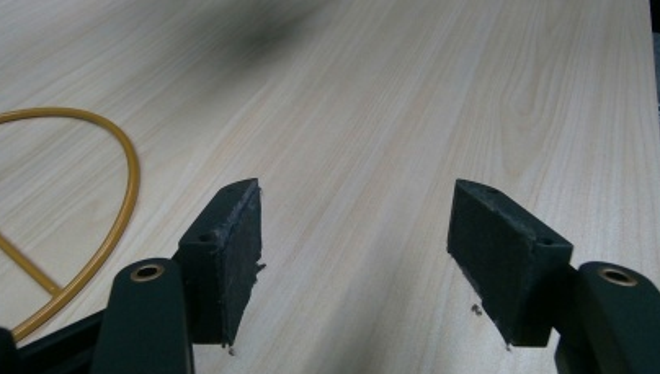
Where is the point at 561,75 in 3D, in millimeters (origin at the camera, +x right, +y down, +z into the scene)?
(155, -75, 237)

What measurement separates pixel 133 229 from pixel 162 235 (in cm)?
1.6

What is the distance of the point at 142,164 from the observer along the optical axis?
199 mm

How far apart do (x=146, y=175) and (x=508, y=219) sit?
18.3 centimetres

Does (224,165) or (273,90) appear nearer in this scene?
(224,165)

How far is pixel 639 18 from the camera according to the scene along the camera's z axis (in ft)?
0.908

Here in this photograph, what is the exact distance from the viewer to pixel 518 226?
7.5 centimetres

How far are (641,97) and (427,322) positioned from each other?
20.6 cm

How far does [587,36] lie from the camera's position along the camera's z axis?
0.264 m

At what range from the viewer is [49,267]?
162 mm

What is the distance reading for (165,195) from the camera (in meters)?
0.186

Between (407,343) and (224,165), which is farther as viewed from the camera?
(224,165)

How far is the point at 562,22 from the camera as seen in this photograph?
0.909ft

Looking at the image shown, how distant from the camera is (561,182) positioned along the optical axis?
18.5 centimetres

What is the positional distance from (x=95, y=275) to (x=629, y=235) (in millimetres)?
247

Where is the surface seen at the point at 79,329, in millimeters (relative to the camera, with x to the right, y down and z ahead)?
(-44, 25, 61)

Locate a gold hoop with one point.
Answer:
(131, 173)

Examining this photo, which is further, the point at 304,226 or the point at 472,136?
the point at 472,136
